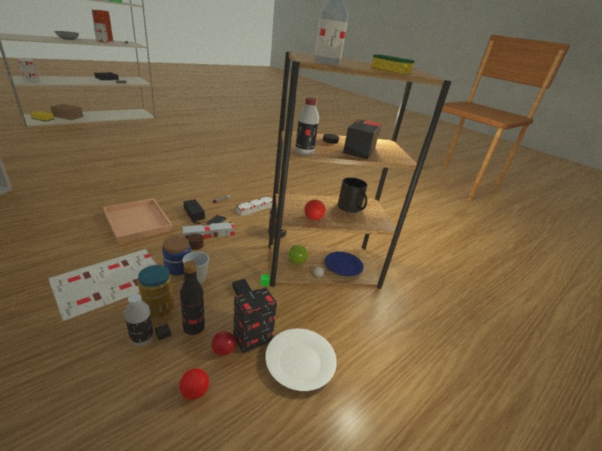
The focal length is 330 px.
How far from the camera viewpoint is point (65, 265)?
3.627 ft

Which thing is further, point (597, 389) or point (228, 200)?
point (228, 200)

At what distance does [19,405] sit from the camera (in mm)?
727

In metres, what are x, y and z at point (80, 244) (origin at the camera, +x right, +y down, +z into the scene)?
(-0.800, 0.069, 1.204)

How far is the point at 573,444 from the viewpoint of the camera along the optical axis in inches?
31.78

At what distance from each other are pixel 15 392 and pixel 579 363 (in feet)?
5.005

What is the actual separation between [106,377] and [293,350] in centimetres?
46.8

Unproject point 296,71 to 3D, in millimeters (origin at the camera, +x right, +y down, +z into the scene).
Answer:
(-10, -363, 785)

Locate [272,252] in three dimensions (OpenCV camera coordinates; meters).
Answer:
(-0.112, 0.103, 1.287)

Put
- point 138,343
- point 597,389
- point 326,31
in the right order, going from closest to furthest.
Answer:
point 326,31, point 138,343, point 597,389

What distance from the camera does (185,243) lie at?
1107 mm

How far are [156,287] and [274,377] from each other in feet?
1.311

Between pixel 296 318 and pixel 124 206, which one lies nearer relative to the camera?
pixel 296 318

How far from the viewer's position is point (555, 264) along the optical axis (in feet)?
4.888

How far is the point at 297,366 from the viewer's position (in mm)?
890

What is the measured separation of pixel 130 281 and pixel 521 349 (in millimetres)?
1264

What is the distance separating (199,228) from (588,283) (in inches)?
64.12

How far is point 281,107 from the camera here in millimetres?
1044

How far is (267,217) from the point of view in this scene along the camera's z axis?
1526mm

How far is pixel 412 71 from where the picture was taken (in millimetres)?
927

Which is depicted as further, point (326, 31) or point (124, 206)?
point (124, 206)

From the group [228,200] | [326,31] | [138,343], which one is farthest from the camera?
[228,200]

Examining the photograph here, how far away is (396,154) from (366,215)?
234 mm
